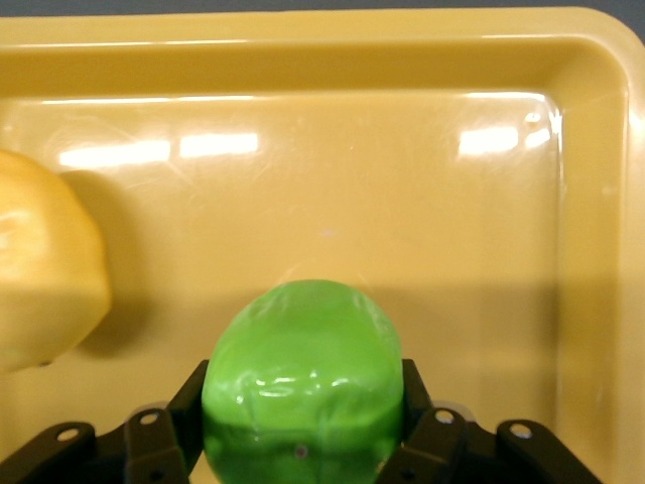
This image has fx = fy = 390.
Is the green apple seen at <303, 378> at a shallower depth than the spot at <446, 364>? yes
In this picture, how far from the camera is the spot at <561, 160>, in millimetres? 191
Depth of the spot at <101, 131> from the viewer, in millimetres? 194
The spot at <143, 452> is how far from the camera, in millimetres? 93
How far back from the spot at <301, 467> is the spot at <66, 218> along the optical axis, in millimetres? 43
